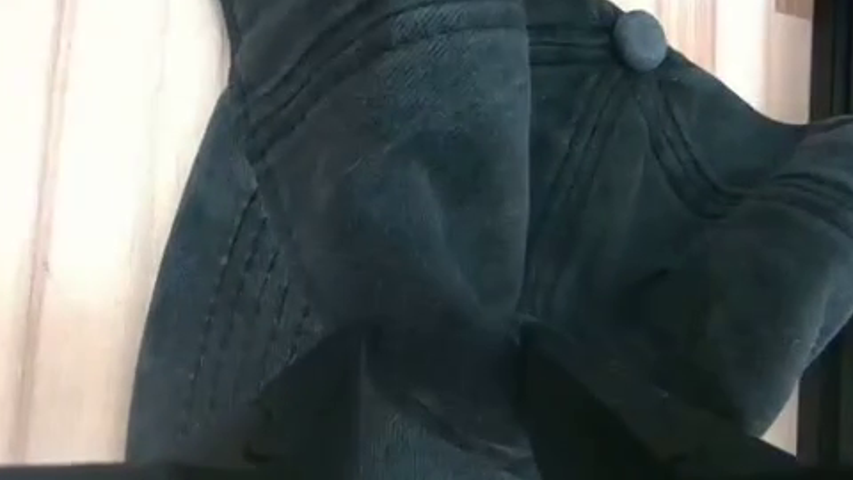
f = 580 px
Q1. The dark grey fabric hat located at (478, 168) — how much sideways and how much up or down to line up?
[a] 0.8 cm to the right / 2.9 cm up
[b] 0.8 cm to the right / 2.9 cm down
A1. [a]

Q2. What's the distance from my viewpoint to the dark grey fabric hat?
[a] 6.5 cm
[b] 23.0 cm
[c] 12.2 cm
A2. [c]

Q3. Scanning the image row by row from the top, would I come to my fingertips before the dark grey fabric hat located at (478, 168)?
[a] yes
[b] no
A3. [b]

